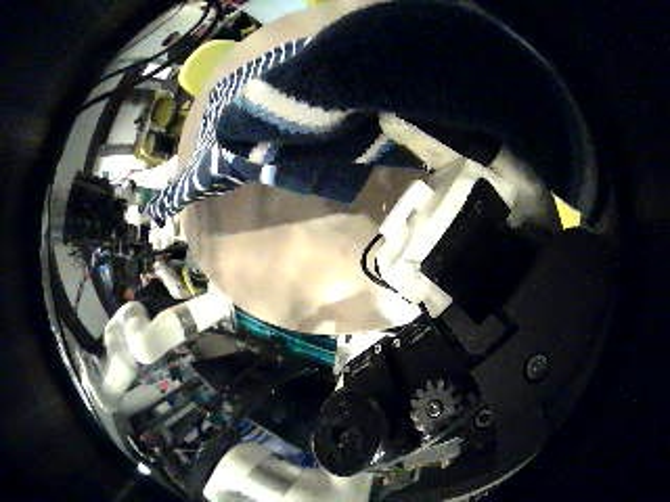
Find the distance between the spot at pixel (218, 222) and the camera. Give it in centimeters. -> Its depth is about 29cm.
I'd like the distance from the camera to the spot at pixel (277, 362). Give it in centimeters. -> The camera is 33cm from the spot at pixel (277, 362).
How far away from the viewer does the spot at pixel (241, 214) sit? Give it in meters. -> Roughly 0.26m from the viewpoint.
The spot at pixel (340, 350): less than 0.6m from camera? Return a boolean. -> true
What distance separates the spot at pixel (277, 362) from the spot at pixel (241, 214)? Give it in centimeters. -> Looks like 36cm.
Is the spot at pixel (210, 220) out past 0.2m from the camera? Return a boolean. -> true
